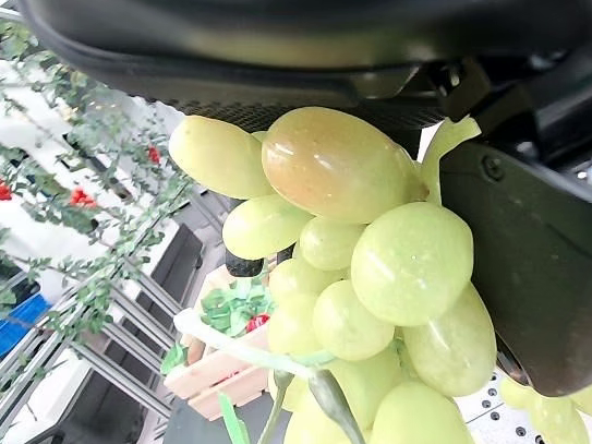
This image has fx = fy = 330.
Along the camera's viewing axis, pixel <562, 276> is 0.058 m out.
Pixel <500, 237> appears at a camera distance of 0.066 m.
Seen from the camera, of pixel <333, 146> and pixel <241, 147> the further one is pixel <241, 147>.
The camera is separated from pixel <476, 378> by 0.075 m.
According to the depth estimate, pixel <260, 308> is 0.825 m from the camera.
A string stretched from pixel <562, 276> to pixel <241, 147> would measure 0.079 m.
